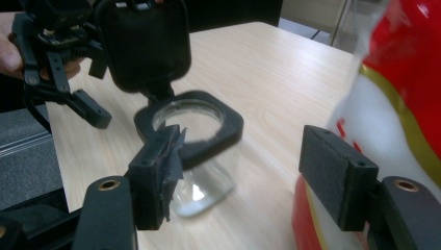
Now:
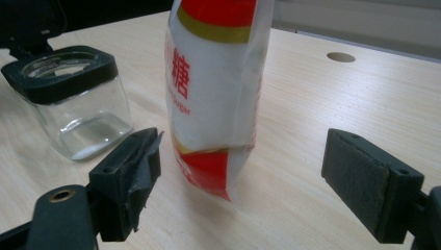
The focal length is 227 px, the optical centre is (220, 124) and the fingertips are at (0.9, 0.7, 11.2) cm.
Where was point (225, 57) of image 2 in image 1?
out of view
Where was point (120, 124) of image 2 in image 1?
[227, 180]
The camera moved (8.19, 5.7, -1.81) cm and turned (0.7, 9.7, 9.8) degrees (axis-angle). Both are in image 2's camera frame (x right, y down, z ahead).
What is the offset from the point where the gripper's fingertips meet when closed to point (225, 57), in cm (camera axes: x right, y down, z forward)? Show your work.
Match in image 1: out of view, so can't triangulate
Estimated depth ≈ 10.2 cm
Right of the camera = (x − centre x) × depth ÷ focal length = (225 − 220) × 10.2 ÷ 227 = 0.2 cm
Down from the camera = (y − centre y) × depth ÷ focal length = (57 − 124) × 10.2 ÷ 227 = -3.0 cm
Offset = (right, down, depth) − fingertips = (0.2, -3.0, 10.2) − (0.9, 0.7, 11.2) = (-0.7, -3.7, -1.0) cm
Is that point where the fingertips would close? no
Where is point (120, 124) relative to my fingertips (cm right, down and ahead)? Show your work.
Match in image 1: (227, 180)
Lens distortion: small
With the camera's turn undone = (227, 180) rotated by (-0.7, -9.7, -9.8) degrees = (198, 185)
Shift in x = 198 − 120 = 78 px
Pixels from centre = 198 − 220 = -22 px
Depth = (focal length × move right − pixels from centre × move ahead) ÷ shift = (227 × 8.19 − (-22) × (-1.81)) ÷ 78 = (1859.13 − 39.82) ÷ 78 = 1819.31 ÷ 78 = 23.3 cm
Right of the camera = (x − centre x) × depth ÷ focal length = (120 − 220) × 23.3 ÷ 227 = -10.3 cm
Down from the camera = (y − centre y) × depth ÷ focal length = (124 − 124) × 23.3 ÷ 227 = 0.0 cm
Offset = (right, down, depth) − fingertips = (-10.3, 0.0, 23.3) − (0.9, 0.7, 11.2) = (-11.2, -0.7, 12.1) cm
Is that point where the fingertips would close? no
